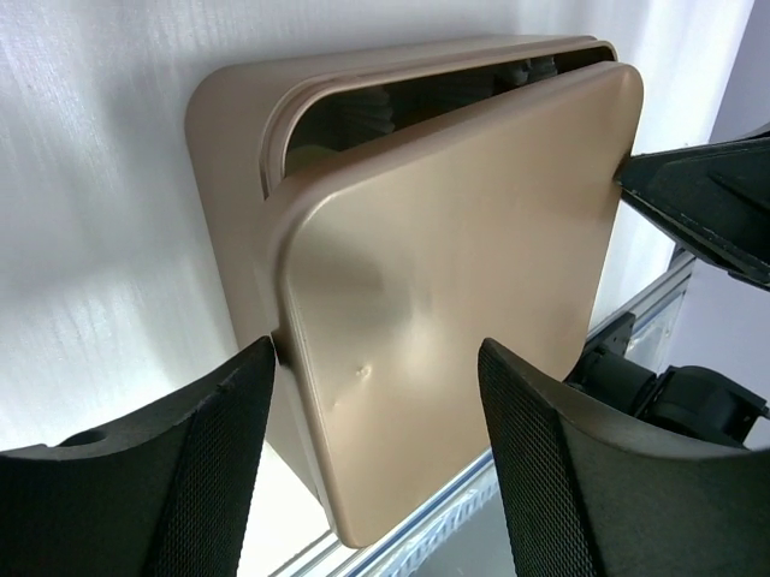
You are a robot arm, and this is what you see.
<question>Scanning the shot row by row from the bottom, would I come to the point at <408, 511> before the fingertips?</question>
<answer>yes</answer>
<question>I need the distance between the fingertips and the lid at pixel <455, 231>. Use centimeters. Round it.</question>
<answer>5 cm</answer>
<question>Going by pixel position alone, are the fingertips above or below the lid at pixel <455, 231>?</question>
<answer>below</answer>
